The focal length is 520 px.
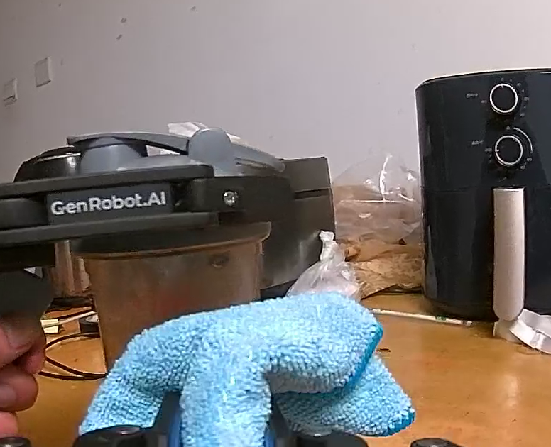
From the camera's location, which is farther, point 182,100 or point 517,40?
point 182,100

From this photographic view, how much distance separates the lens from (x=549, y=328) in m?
0.472

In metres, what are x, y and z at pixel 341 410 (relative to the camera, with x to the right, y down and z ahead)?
(0.017, 0.044, 0.120)

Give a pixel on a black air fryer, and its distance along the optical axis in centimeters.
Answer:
[517,191], 49.0 centimeters

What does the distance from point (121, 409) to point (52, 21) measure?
1787 millimetres

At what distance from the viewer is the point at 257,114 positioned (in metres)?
1.215

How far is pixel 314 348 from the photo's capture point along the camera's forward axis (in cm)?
11.3

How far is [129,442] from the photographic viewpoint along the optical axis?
0.282ft

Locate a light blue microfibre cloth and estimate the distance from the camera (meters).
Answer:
(255, 361), 0.109 meters

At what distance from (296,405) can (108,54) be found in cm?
152.0

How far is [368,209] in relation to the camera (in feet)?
3.000

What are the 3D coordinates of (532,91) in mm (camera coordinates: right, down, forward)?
(283, -148, 517)

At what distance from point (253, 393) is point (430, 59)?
1006 millimetres

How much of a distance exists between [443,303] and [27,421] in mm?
473

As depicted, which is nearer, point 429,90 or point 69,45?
point 429,90

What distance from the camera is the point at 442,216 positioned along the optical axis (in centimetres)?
60.3

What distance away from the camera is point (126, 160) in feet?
0.739

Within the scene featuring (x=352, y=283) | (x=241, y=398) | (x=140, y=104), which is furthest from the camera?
(x=140, y=104)

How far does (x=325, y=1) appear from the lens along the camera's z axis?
1091 mm

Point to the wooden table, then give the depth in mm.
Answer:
[539,439], 299 mm
